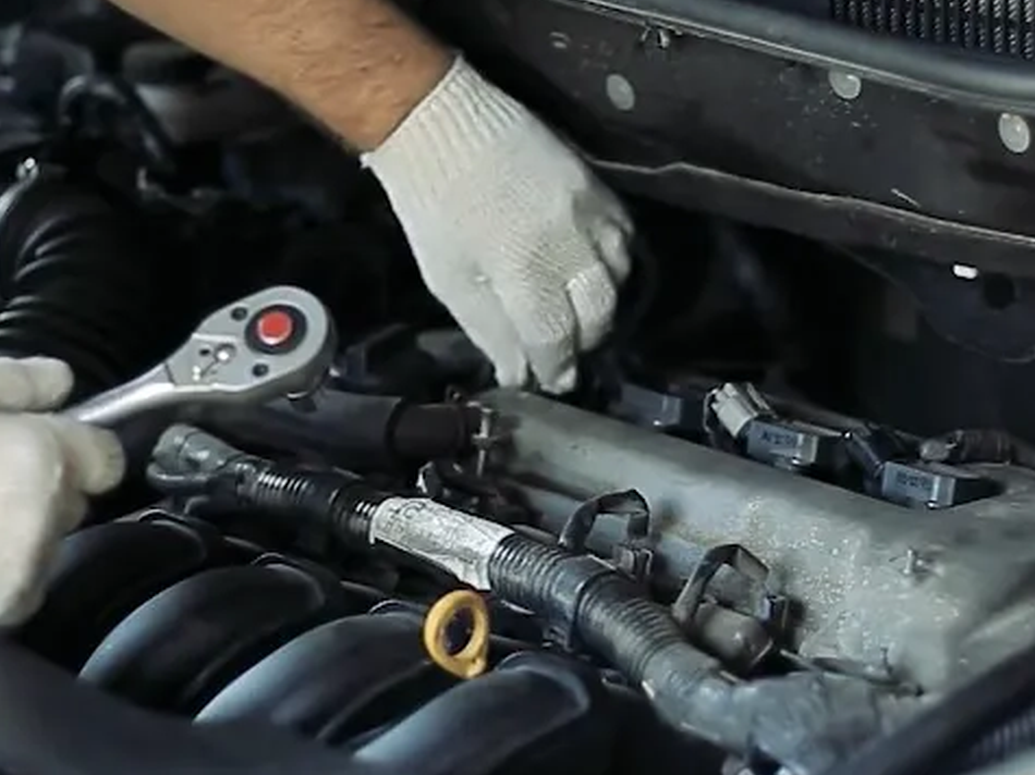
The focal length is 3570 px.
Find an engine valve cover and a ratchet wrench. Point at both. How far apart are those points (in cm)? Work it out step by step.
Engine valve cover: at (855, 543), depth ≈ 161.9 cm
Ratchet wrench: at (232, 360), depth ≈ 170.9 cm
Gap across the image ≈ 30.0 cm
Depth gap = 170.9 - 161.9 = 9.0 cm
Distance = √(gap across the image² + depth gap²) = √(30.0² + 9.0²) = 31.3 cm
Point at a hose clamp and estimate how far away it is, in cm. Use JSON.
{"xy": [5, 216], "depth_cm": 191.8}
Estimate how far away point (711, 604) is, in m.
1.60
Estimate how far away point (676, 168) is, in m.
1.79
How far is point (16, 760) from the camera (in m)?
1.46
